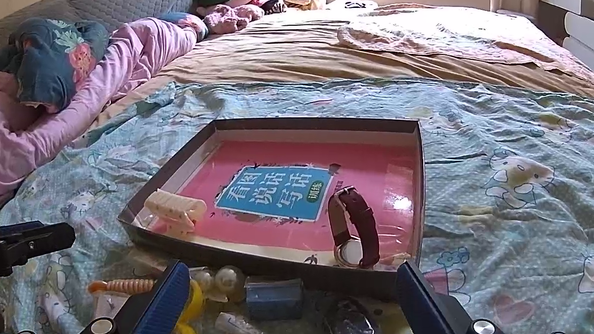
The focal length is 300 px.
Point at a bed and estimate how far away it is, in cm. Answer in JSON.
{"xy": [518, 117], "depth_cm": 38.1}
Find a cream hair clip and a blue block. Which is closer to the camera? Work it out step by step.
Cream hair clip: pixel (173, 212), depth ~ 29.2 cm
Blue block: pixel (273, 298), depth ~ 20.7 cm
Compare the depths: 20.7 < 29.2
Closer: blue block
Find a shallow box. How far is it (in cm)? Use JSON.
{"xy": [420, 176], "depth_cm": 28.1}
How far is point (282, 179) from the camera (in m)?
0.35
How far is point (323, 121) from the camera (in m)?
0.40
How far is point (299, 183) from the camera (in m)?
0.34
